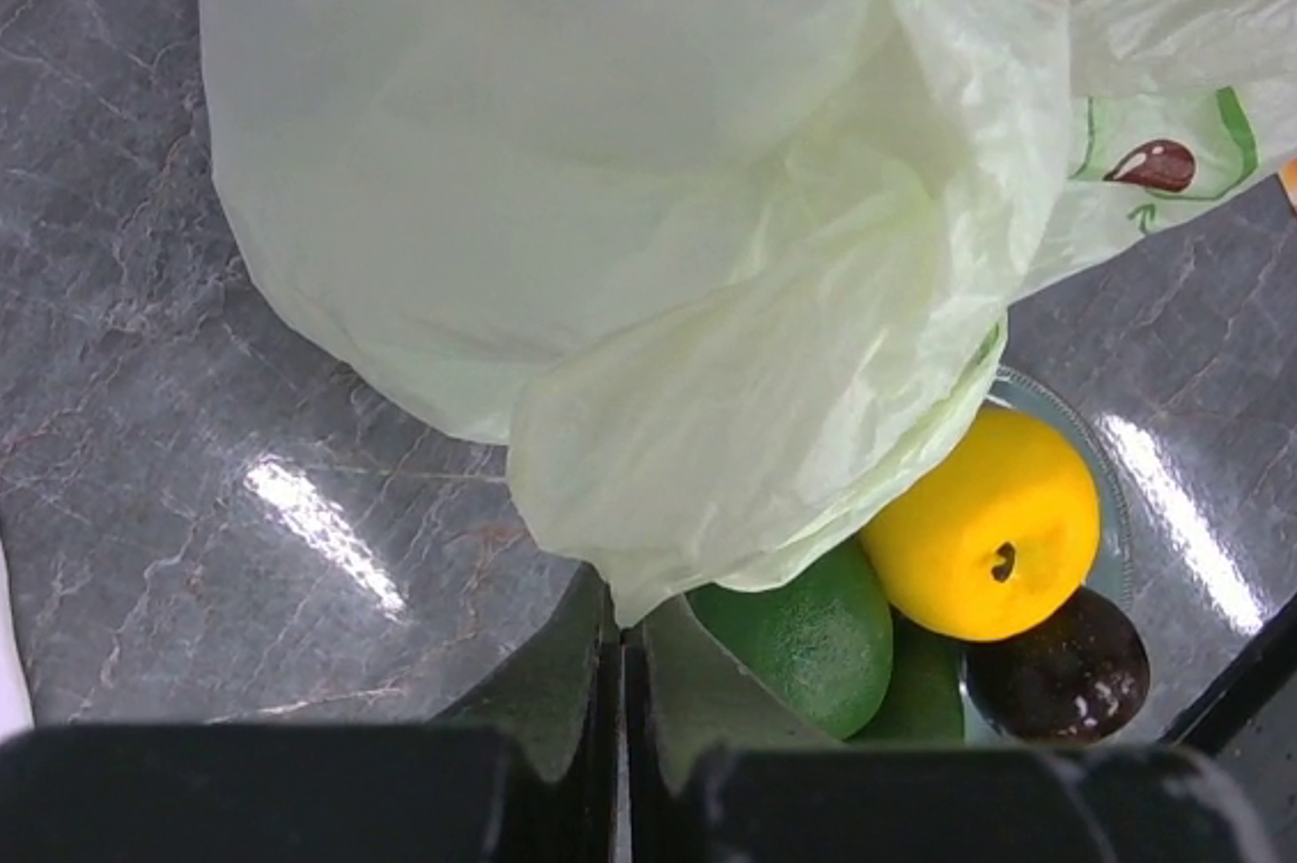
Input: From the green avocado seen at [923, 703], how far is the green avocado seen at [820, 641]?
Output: 6.6cm
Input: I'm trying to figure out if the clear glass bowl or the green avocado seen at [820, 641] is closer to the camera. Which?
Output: the green avocado
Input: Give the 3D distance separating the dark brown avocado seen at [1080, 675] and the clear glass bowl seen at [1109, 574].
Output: 7.9cm
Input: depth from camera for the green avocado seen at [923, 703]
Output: 31.6cm
